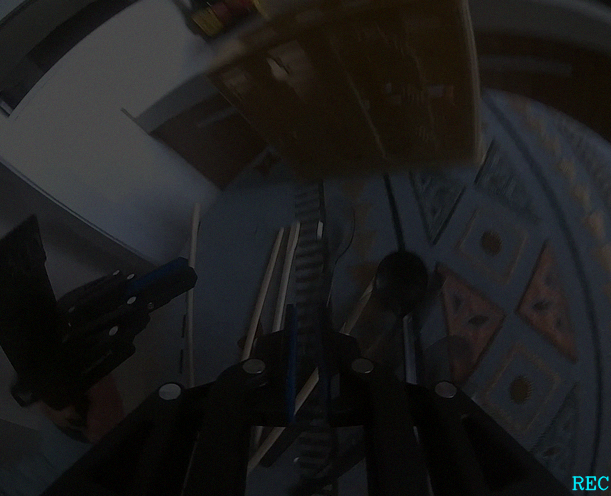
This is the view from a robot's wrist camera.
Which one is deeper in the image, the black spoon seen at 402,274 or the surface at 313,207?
That would be the surface at 313,207.
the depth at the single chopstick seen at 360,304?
Around 195 mm.
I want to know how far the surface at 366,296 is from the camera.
I'd say 196 mm.
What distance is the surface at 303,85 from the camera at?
Approximately 160 mm.
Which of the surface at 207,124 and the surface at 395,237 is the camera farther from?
I think the surface at 207,124.
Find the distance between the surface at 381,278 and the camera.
Maybe 196 mm.
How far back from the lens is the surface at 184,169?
It's roughly 650 mm from the lens.
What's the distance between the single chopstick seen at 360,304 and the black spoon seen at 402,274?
Estimated: 38 mm.
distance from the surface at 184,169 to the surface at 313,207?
Approximately 544 mm.
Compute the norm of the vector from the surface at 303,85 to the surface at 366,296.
159 mm
